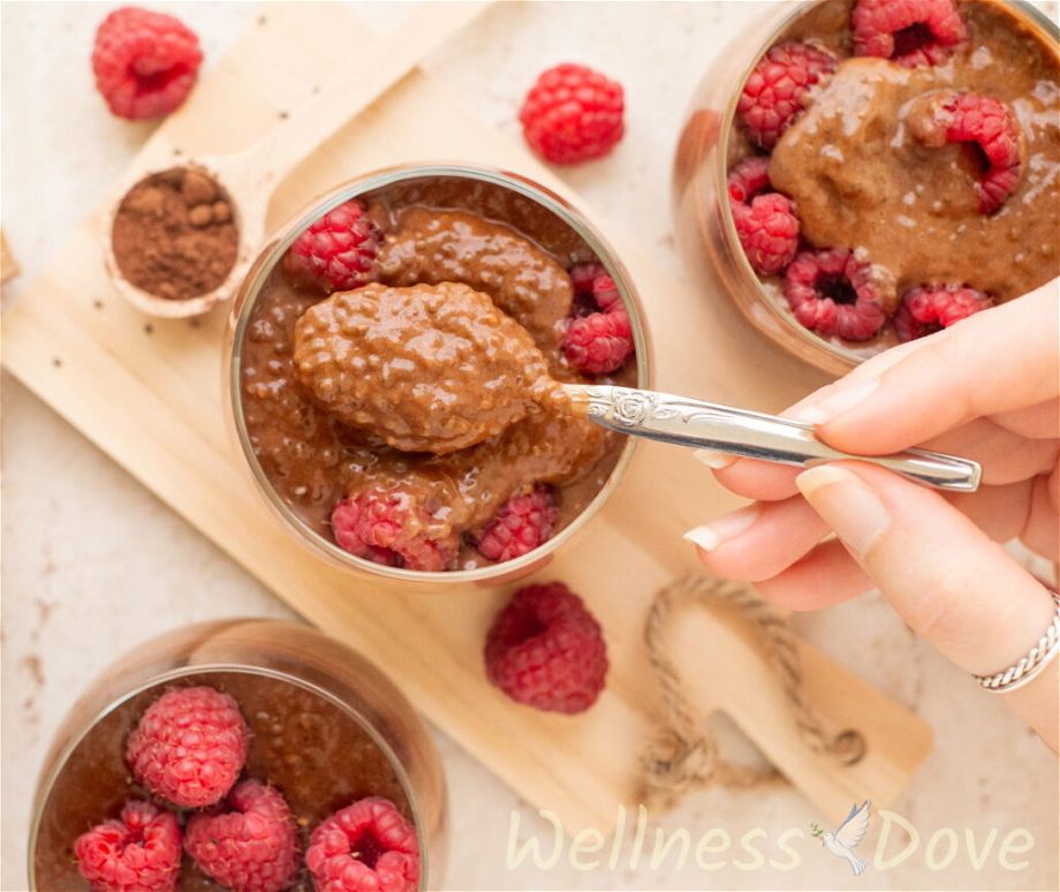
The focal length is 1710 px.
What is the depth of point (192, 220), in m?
0.337
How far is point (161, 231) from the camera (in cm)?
33.8
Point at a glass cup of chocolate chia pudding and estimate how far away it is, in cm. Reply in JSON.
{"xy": [391, 355], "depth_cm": 27.6}
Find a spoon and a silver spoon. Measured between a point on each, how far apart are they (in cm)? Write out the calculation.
Spoon: at (506, 376), depth: about 27.9 cm
Silver spoon: at (751, 432), depth: about 28.2 cm
Offset in the image plane: about 4.1 cm
Depth offset = 28.2 - 27.9 = 0.3 cm
Distance = sqrt(offset in the image plane^2 + depth offset^2) = sqrt(4.1^2 + 0.3^2) = 4.1 cm
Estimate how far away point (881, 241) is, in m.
0.302
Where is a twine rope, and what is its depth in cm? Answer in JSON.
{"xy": [688, 727], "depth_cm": 34.6}
